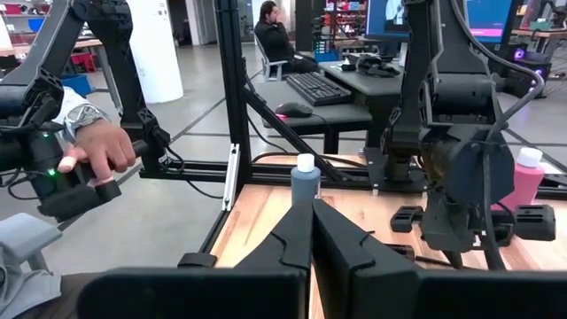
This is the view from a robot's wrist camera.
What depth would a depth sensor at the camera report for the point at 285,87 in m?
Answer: 1.26
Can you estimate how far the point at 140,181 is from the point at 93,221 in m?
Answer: 0.52
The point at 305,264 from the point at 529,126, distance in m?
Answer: 4.15
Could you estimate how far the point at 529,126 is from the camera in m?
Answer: 3.16
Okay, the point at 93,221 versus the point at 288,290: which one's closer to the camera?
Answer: point at 288,290
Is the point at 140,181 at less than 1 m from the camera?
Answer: Nope
